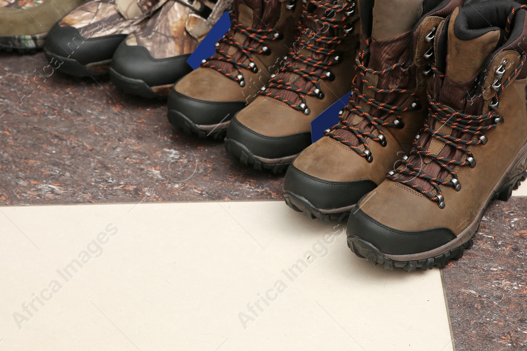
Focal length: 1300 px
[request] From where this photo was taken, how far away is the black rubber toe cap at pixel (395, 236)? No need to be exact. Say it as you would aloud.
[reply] one hundred twenty centimetres
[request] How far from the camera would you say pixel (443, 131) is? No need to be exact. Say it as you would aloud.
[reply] one hundred twenty-four centimetres
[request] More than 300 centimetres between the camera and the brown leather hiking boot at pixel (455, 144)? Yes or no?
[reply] no
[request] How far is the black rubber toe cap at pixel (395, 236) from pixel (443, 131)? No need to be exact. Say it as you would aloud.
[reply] eleven centimetres
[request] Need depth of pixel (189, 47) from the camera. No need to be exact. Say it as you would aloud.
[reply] one hundred forty-six centimetres
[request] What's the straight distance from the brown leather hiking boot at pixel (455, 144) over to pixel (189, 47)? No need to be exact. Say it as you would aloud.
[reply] thirty-six centimetres
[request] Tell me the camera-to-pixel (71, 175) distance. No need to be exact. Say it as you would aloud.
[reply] one hundred thirty-six centimetres
